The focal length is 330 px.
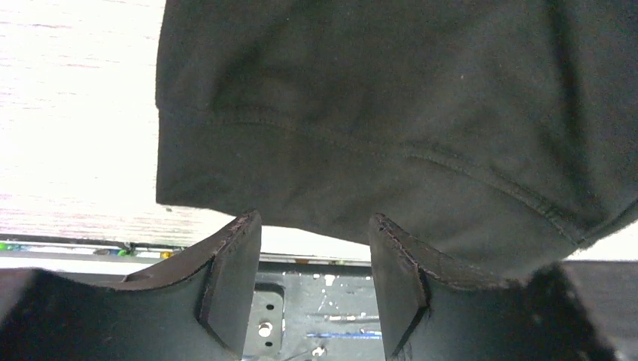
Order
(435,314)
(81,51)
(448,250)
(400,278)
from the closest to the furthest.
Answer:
(435,314) → (400,278) → (81,51) → (448,250)

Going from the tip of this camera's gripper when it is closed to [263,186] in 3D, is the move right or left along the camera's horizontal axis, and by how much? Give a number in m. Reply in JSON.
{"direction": "left", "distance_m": 0.033}

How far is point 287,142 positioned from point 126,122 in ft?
0.310

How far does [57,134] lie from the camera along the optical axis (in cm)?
19.0

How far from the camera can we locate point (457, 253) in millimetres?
238

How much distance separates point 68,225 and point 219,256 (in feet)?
0.615

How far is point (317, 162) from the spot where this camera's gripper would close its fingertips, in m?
0.061

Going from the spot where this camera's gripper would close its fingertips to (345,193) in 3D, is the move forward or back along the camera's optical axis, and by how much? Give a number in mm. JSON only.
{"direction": "forward", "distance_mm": 64}

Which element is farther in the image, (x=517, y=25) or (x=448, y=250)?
(x=448, y=250)

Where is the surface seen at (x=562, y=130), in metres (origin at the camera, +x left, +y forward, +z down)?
(-0.152, 0.200, -0.033)

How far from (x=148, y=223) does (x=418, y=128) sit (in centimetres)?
18.7

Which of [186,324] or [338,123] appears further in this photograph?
[338,123]

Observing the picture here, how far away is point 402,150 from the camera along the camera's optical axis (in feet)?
0.662

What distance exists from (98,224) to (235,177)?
0.332ft

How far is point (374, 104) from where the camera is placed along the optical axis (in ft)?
0.620

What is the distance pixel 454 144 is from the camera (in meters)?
0.201

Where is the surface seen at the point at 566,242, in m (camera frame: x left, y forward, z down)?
(-0.184, 0.238, 0.044)

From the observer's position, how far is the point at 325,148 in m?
0.199

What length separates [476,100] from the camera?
19.1 centimetres

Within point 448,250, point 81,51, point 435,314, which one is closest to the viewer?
point 435,314

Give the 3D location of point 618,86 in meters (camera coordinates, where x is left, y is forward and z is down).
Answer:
(-0.178, 0.191, -0.057)

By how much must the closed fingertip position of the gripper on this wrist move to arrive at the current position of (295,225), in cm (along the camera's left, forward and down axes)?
(1.4, 7.3, 1.1)

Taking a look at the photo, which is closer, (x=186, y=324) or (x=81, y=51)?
(x=186, y=324)

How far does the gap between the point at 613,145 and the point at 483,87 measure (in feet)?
0.329

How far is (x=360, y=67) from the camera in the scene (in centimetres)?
18.0

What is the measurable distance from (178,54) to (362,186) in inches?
5.17

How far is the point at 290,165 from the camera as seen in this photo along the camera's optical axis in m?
0.203
